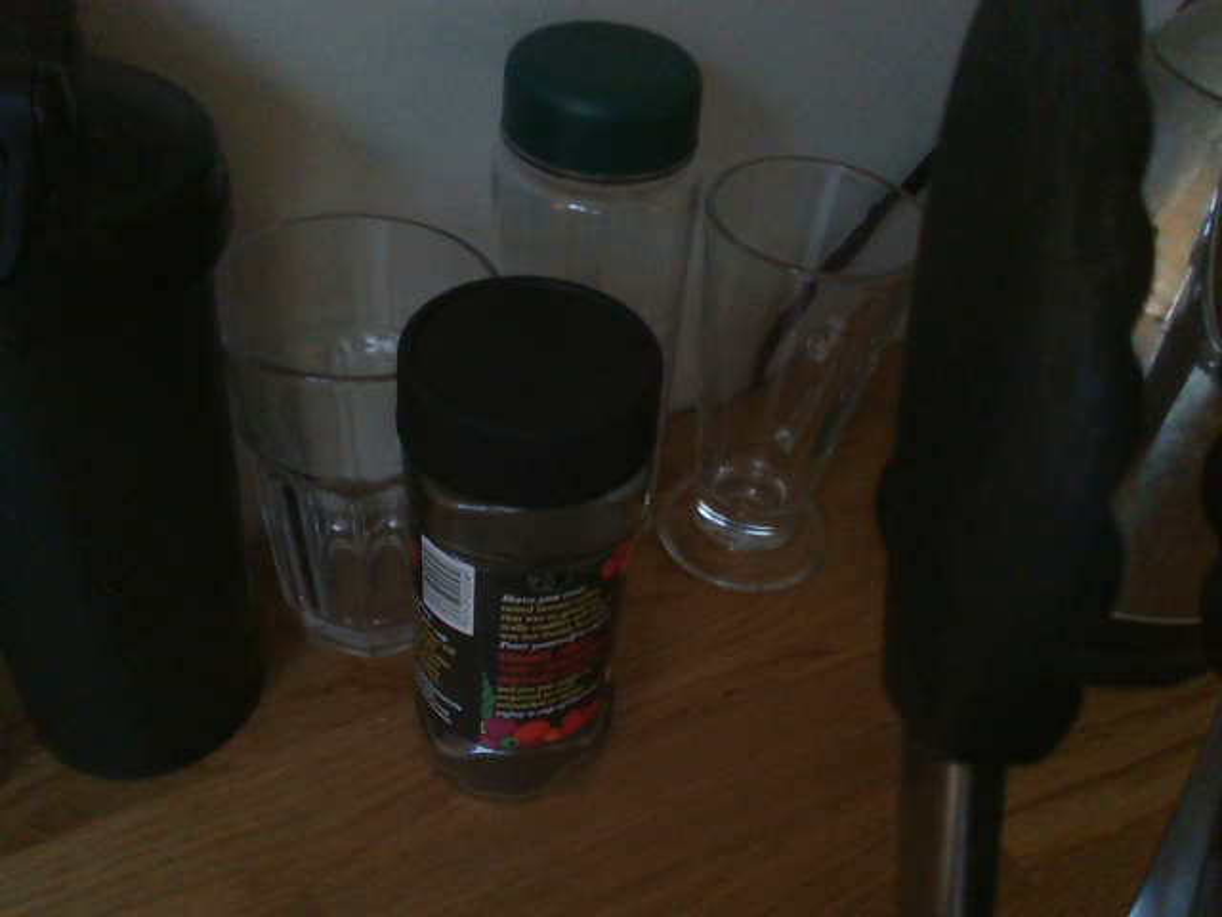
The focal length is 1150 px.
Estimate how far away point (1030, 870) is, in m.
0.403
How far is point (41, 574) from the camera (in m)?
0.302
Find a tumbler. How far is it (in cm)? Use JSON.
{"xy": [344, 440], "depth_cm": 34.4}
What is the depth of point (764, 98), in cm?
44.8
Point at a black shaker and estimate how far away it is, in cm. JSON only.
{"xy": [115, 421], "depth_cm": 27.6}
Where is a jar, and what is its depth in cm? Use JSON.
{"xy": [508, 621], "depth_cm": 31.6}
